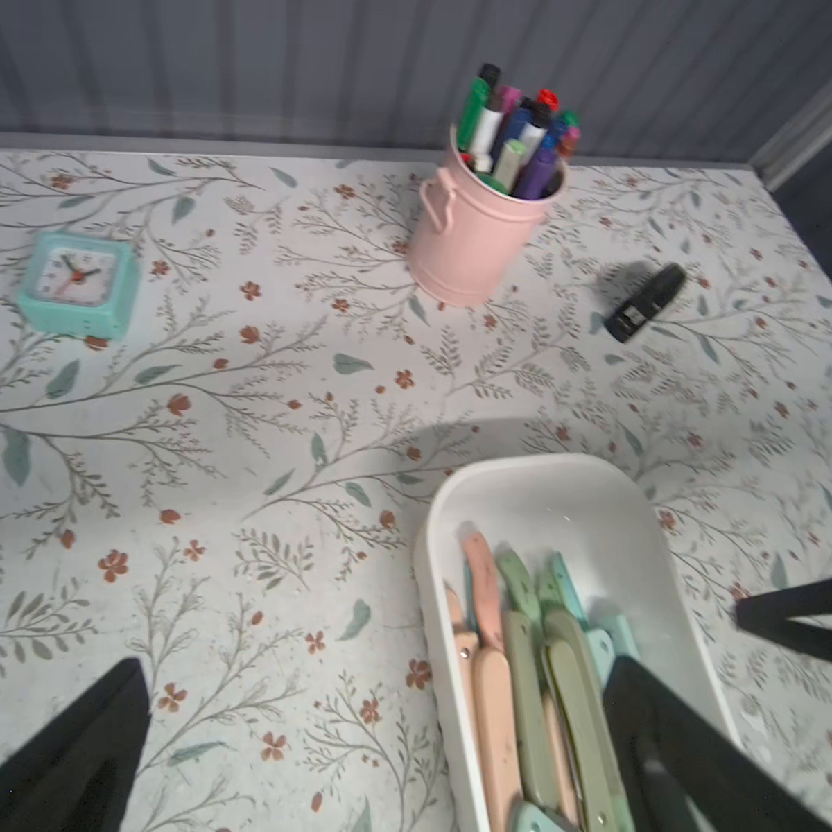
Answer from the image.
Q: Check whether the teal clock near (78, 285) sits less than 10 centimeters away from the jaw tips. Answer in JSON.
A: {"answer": false}
